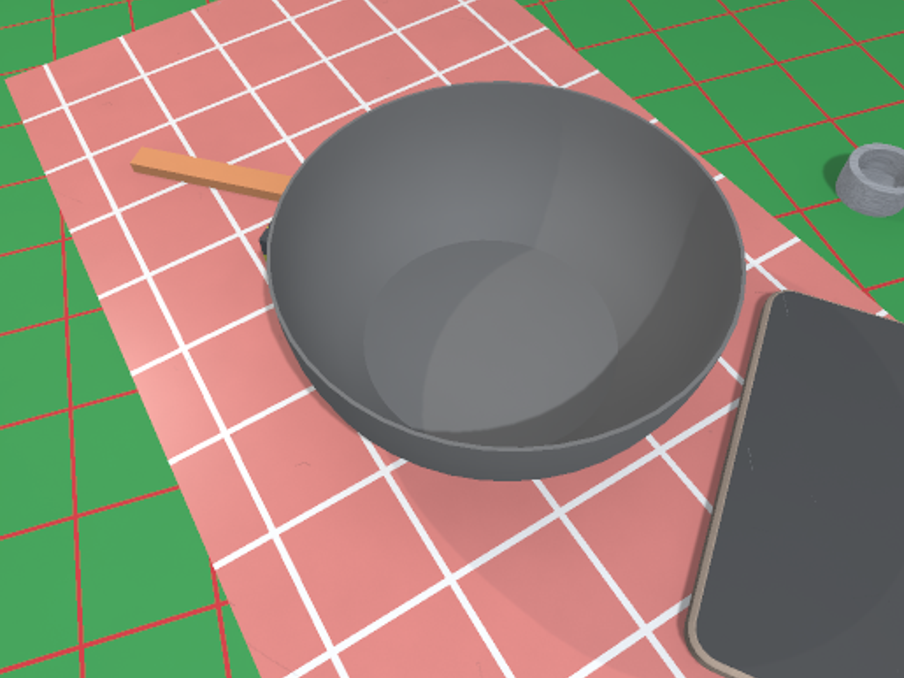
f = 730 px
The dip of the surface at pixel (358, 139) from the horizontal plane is 87 degrees.
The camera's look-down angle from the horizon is 58 degrees.
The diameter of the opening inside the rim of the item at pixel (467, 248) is 15.7 cm.
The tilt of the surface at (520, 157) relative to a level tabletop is 71 degrees.
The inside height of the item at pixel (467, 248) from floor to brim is 6.5 cm.
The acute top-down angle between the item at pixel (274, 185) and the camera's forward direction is 76 degrees.
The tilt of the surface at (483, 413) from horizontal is 0 degrees.
